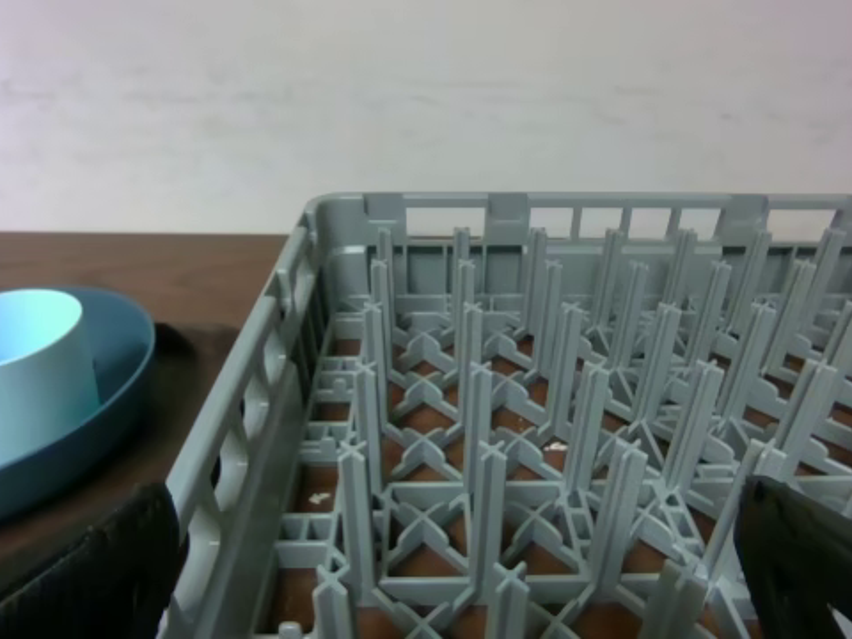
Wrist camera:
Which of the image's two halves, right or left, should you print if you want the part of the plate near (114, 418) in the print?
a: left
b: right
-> a
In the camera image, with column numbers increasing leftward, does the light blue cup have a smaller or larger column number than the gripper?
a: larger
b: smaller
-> a
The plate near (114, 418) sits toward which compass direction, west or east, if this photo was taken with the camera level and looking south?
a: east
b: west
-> a
